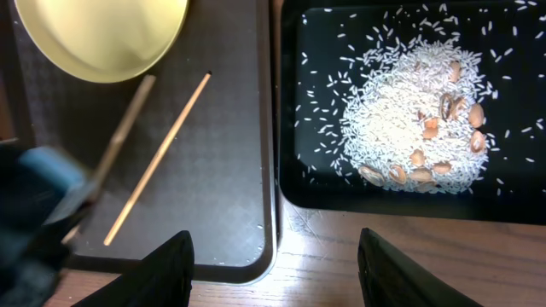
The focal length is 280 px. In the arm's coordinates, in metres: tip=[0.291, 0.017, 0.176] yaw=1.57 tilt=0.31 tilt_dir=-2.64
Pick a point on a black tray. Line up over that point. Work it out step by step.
Black tray: at (513, 112)
Spot straight below the gripper: (299, 157)
Error right in the image ≈ 0.184 m
Error up in the image ≈ 0.047 m
Image right, in the arm's axes = (cos(yaw), sin(yaw)) = (cos(1.57), sin(1.57)) = (0.001, 1.000)
Image up, in the arm's axes = (-sin(yaw), cos(yaw)) = (-1.000, 0.001)
Move = error right × image right + error up × image up = 0.184 × (0.001, 1.000) + 0.047 × (-1.000, 0.001) = (-0.047, 0.184) m
New position = tip + move = (0.291, 0.017) + (-0.047, 0.184) = (0.244, 0.201) m
Length of the move = √((-0.047)² + 0.184²) = 0.190 m
Lined up before moving (within 0.02 m)? 0.190 ≥ 0.02, so no
